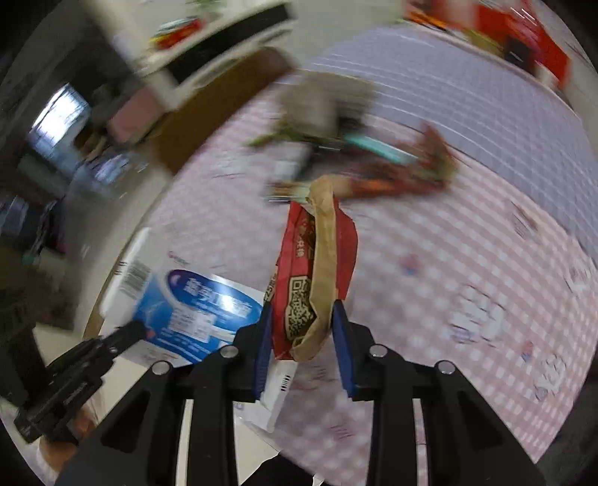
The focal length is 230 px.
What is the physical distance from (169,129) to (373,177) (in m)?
0.425

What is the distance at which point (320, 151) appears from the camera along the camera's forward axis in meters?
0.316

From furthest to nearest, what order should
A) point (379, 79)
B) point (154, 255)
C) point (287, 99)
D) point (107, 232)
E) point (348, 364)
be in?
point (107, 232)
point (379, 79)
point (287, 99)
point (154, 255)
point (348, 364)

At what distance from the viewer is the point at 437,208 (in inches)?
9.98

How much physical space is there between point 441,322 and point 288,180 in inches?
10.59

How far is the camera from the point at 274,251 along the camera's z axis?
0.954 ft

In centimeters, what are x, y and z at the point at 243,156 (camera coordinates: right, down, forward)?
(-9.9, -16.4, 37.0)

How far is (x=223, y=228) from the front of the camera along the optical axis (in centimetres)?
32.5

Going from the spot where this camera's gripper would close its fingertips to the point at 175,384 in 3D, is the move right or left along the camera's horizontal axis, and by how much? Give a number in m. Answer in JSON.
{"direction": "left", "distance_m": 0.044}

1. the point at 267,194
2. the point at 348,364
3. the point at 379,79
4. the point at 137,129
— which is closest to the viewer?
the point at 348,364

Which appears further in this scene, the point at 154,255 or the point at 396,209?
the point at 396,209

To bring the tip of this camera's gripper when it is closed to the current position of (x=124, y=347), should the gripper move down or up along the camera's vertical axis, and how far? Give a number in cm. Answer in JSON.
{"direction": "down", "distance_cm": 4.8}

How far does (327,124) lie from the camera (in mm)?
285

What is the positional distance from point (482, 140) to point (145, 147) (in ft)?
9.370

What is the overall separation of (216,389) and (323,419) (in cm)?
21.4

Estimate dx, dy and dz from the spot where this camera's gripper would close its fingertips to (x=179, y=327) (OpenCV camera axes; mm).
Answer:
(-121, 39, 67)

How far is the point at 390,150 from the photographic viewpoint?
0.959 ft

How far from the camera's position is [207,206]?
0.350 m

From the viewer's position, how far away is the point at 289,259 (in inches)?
5.05

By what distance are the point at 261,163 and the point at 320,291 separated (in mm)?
295

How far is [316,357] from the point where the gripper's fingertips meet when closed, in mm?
134

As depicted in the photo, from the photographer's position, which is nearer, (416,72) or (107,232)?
(416,72)

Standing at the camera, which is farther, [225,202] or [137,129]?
[137,129]

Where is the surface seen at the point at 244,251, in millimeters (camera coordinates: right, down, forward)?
(-75, 2, 302)

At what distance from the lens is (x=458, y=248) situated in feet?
0.760

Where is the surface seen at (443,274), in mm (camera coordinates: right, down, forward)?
(165, 28, 228)

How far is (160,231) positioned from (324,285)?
0.364m
